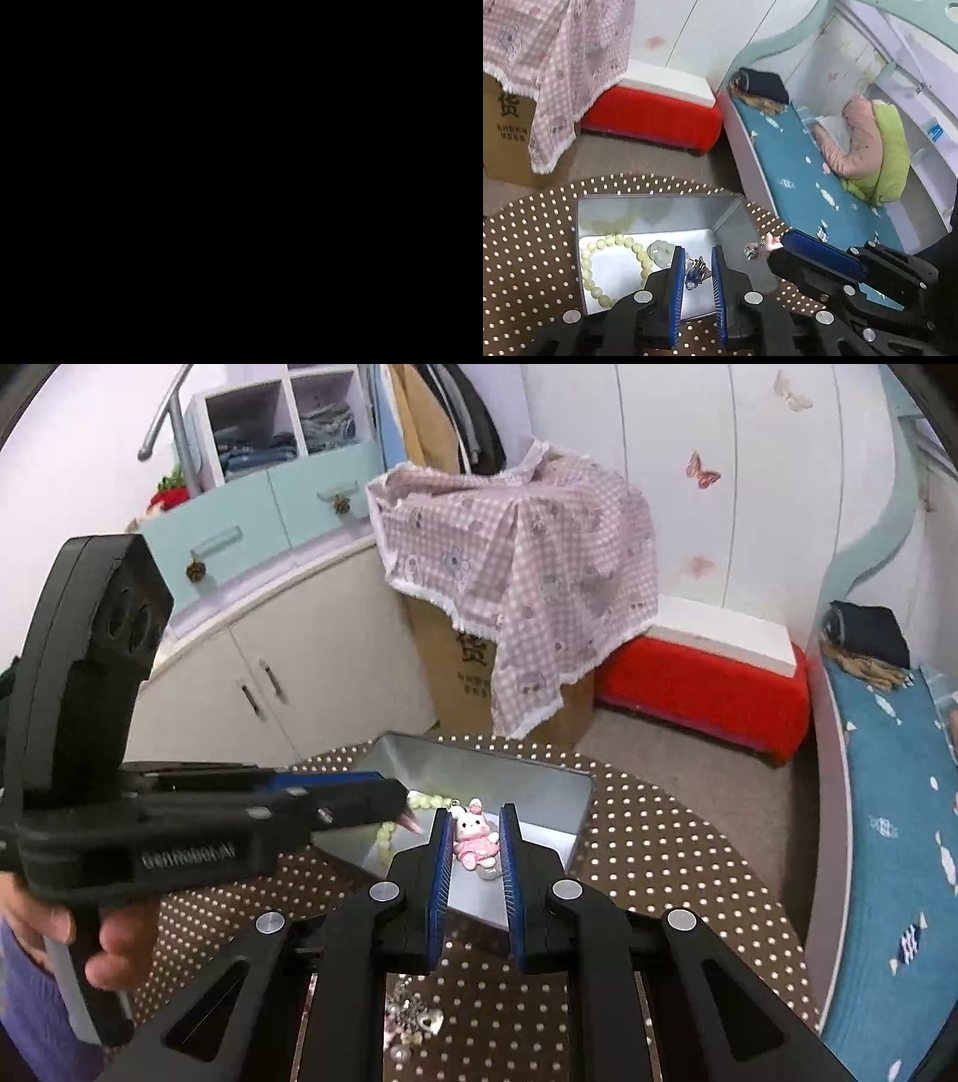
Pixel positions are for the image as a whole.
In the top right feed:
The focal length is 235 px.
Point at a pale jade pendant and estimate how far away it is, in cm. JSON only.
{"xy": [659, 253], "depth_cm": 21.1}
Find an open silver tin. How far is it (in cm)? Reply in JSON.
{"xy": [642, 214], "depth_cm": 18.8}
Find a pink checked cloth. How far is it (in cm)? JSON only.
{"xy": [548, 48], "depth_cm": 43.2}
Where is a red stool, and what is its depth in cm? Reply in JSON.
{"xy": [654, 119], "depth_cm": 118.5}
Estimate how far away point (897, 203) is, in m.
1.249
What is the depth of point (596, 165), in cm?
112.7
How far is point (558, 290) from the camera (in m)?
0.158
